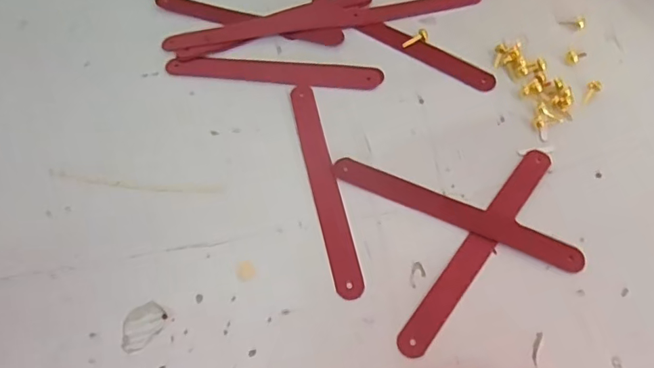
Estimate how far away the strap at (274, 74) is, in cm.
31.0
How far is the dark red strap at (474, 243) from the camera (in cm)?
25.1
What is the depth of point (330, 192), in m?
0.271
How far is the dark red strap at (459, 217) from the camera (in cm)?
26.0
